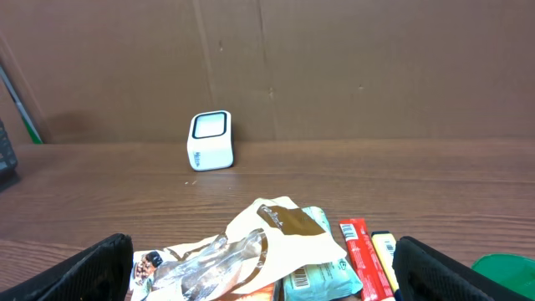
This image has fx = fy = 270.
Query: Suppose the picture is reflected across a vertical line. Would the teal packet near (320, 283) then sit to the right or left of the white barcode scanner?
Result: left
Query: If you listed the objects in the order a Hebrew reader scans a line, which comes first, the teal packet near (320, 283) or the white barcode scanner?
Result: the teal packet
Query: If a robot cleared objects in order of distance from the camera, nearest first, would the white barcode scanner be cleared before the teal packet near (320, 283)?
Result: no
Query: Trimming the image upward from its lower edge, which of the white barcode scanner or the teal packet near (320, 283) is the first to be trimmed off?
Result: the teal packet
